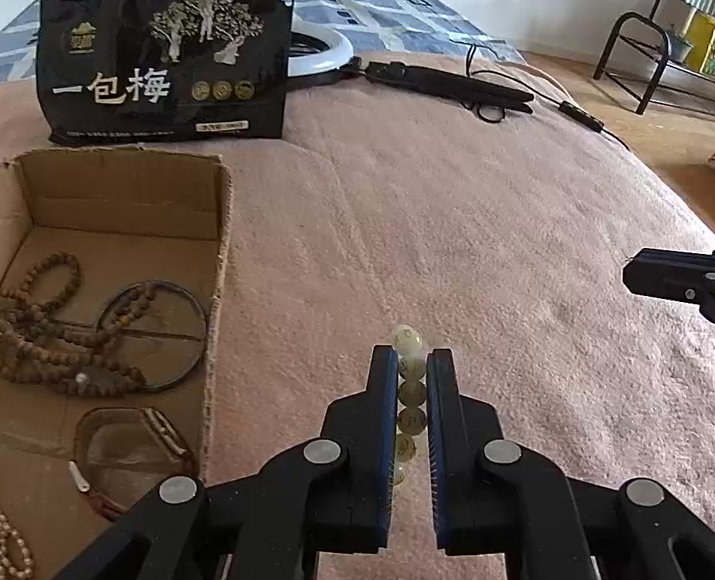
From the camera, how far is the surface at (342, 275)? around 304 mm
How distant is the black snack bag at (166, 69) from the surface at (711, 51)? around 2302 mm
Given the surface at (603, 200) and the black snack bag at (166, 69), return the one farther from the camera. the surface at (603, 200)
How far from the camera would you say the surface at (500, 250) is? around 343 mm
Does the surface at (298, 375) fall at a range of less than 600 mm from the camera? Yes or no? yes
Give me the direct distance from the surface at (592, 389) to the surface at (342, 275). around 181 mm
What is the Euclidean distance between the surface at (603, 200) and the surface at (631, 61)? around 2103 mm
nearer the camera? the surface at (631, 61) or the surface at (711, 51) the surface at (711, 51)
